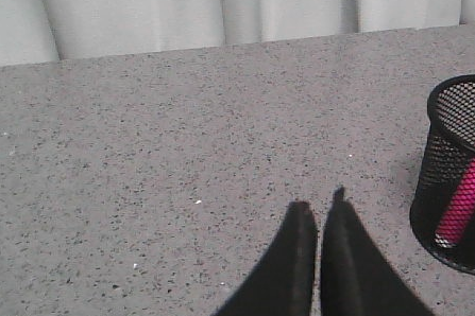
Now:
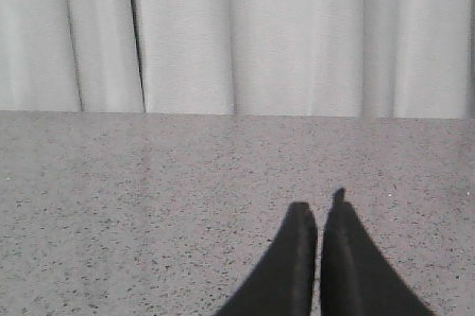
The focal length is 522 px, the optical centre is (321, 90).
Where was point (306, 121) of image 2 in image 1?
[155, 61]
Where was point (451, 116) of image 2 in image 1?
[326, 30]
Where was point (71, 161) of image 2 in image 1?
out of view
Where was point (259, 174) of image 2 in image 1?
[98, 167]
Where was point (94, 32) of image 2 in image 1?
out of view
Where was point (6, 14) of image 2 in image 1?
out of view
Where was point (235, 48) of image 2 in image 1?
out of view
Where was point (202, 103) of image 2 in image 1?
[9, 51]
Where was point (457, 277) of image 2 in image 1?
hidden
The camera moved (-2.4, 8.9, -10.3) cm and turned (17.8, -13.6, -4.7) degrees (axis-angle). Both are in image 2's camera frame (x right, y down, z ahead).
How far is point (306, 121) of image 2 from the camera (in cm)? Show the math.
Match in image 1: (155, 61)
Lens distortion: small
Corrected for the turn = (155, 61) rotated by (-17.8, 13.6, 4.7) degrees = (278, 216)
Shift in y = 216 - 121 = 95 px
Pixels from centre = 216 - 90 = 126 px
Depth = (focal length · move down - pixels from centre · move ahead) / shift = (522 · 8.9 - 126 · (-10.3)) / 95 = (4645.8 - (-1297.8)) / 95 = 5943.6 / 95 = 62.6 cm
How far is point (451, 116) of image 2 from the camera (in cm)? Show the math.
Match in image 1: (326, 30)
Lens distortion: small
Corrected for the turn = (326, 30) rotated by (-17.8, 13.6, 4.7) degrees = (453, 201)
Shift in y = 201 - 116 = 85 px
Pixels from centre = 201 - 90 = 111 px
Depth = (focal length · move down - pixels from centre · move ahead) / shift = (522 · 8.9 - 111 · (-10.3)) / 85 = (4645.8 - (-1143.3)) / 85 = 5789.1 / 85 = 68.1 cm
